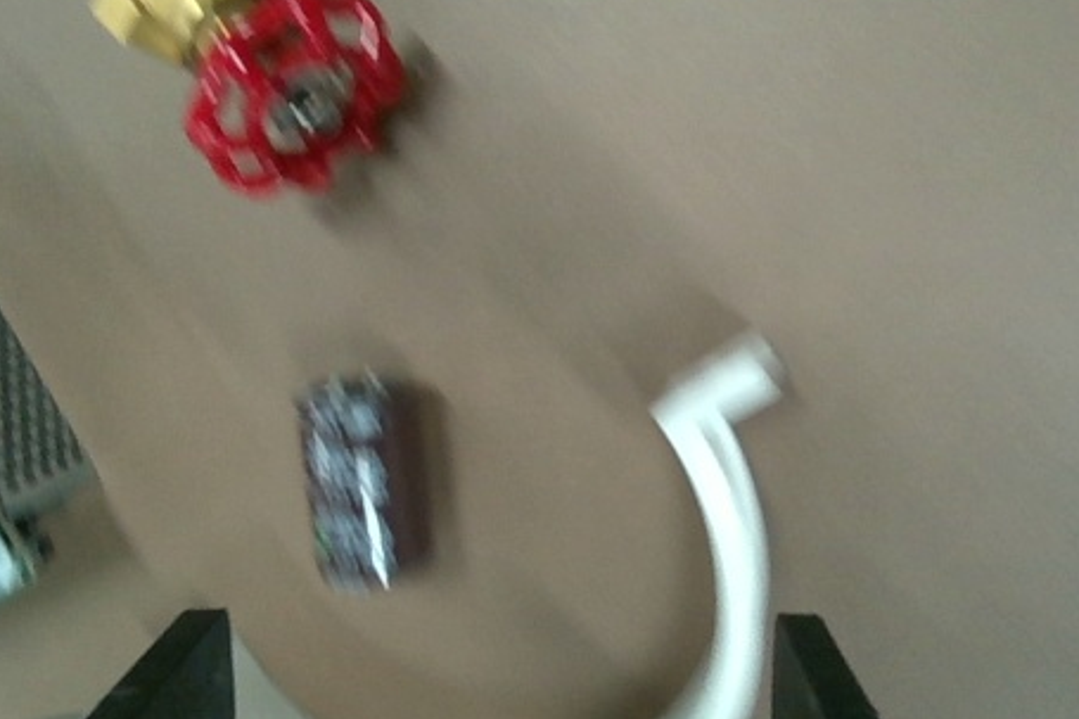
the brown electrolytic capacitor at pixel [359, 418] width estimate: 31 millimetres
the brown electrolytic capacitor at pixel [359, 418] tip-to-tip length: 52 millimetres
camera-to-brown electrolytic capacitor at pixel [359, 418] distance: 219 millimetres
